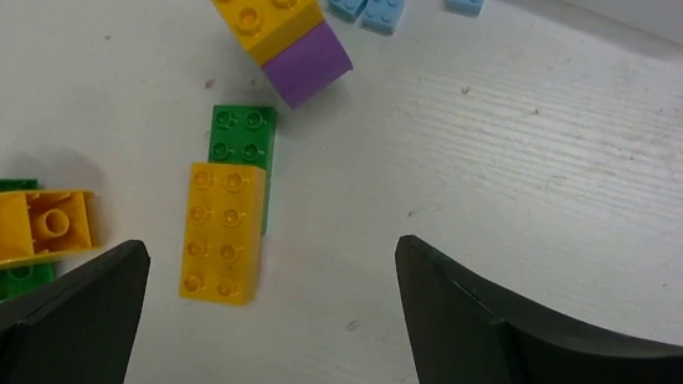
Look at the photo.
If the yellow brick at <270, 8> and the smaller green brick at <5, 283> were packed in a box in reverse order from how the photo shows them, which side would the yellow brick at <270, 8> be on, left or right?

Left.

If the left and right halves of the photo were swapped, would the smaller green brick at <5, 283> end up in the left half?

No.

